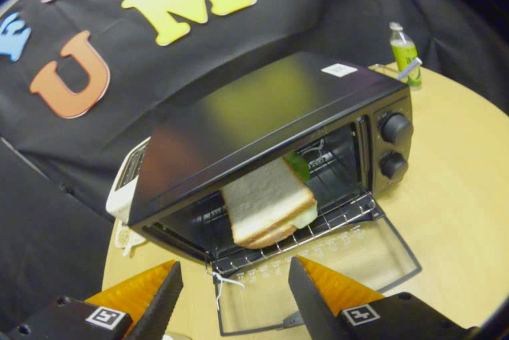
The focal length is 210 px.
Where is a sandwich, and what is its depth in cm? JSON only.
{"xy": [268, 207], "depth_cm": 24.0}
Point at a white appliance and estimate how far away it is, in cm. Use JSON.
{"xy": [126, 187], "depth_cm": 31.1}
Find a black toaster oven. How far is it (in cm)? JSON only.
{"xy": [268, 130], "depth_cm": 18.6}
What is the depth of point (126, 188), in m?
0.31
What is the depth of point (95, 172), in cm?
69.6
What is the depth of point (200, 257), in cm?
26.6
